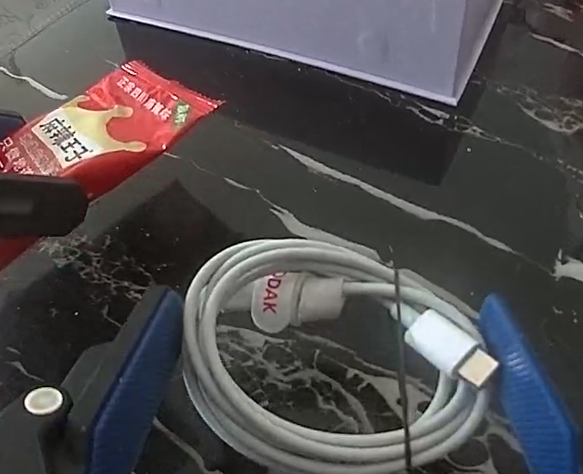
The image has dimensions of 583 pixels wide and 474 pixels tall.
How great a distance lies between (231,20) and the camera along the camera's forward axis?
0.854 feet

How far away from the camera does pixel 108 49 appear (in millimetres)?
281

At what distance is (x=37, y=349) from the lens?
173 mm

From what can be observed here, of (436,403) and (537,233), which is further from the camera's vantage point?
(537,233)

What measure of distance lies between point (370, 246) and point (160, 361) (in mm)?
107

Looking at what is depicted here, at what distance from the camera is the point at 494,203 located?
0.646 feet

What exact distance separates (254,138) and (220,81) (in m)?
0.048

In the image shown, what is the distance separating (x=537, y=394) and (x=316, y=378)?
0.089m

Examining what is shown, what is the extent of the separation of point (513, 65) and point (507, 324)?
0.194 meters

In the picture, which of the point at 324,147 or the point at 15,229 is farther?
the point at 324,147

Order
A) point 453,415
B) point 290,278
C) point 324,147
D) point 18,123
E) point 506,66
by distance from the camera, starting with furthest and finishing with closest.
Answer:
point 506,66
point 324,147
point 18,123
point 290,278
point 453,415

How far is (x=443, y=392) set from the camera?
110 millimetres

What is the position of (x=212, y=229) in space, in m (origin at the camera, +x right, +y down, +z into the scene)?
(-0.030, -0.002, 0.201)

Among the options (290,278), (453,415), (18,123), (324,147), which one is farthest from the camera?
(324,147)

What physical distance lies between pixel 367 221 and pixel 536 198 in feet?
0.231

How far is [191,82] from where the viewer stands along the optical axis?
256 millimetres

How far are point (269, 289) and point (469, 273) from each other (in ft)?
0.275

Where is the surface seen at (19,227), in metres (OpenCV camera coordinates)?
(-0.076, 0.000, 0.134)

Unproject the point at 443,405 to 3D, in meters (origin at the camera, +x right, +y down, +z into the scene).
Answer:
(0.033, 0.038, 0.109)

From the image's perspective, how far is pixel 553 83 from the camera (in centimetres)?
23.8

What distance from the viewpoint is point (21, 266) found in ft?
0.639

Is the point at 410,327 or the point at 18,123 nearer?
the point at 410,327

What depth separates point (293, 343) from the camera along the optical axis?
0.171 m
